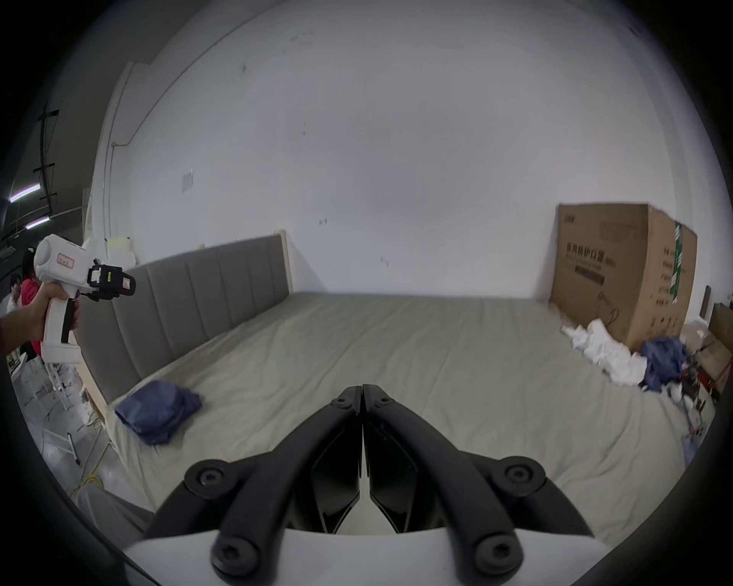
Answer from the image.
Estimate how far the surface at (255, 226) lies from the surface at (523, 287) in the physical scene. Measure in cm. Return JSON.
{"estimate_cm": 162.0}
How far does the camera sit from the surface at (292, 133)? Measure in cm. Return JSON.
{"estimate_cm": 100.9}
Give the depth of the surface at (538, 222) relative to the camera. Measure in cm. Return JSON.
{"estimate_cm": 78.4}
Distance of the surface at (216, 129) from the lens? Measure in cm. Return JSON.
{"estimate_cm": 113.9}
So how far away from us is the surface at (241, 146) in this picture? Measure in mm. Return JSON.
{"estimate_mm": 1131}
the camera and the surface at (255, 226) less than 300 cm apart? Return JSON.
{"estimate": true}
